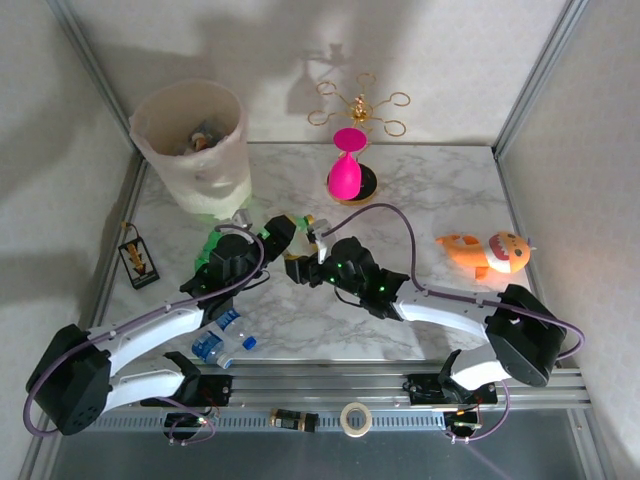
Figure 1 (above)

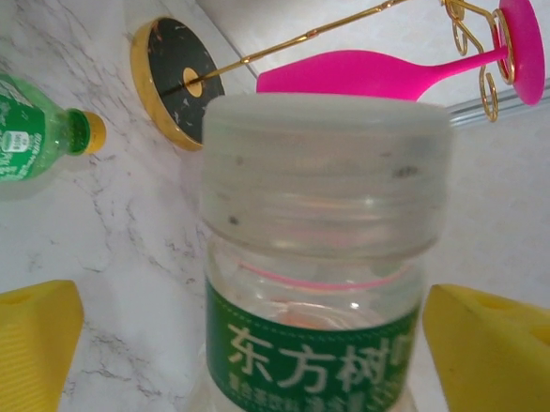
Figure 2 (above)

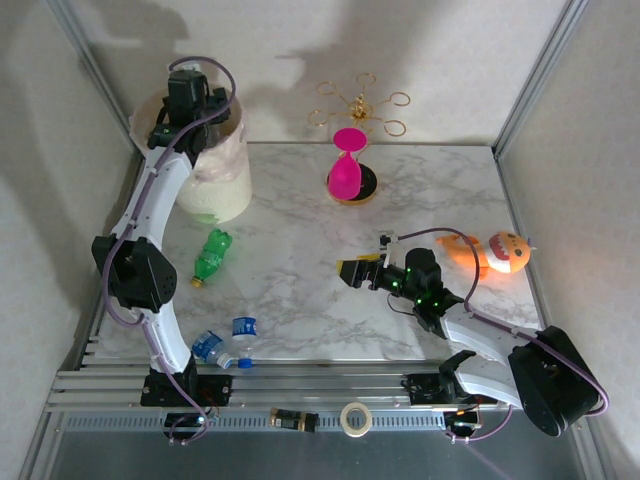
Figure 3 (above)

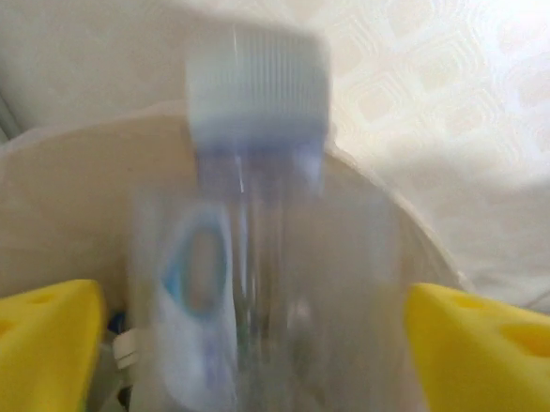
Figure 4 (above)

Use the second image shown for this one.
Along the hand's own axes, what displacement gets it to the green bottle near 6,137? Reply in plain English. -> Estimate: 12.4cm left, 0.5cm up and 10.0cm forward.
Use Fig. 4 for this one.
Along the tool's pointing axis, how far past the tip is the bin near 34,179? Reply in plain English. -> 10.4cm in the pointing direction.
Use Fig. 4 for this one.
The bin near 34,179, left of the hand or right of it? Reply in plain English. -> Looks like left.
